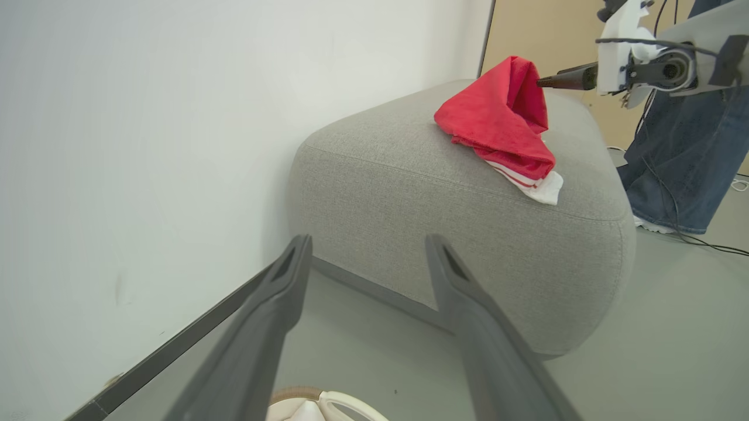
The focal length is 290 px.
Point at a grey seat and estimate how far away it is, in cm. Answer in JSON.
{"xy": [469, 193], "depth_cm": 38.9}
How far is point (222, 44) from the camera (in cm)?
39.3
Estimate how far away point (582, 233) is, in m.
0.34
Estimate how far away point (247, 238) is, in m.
0.56
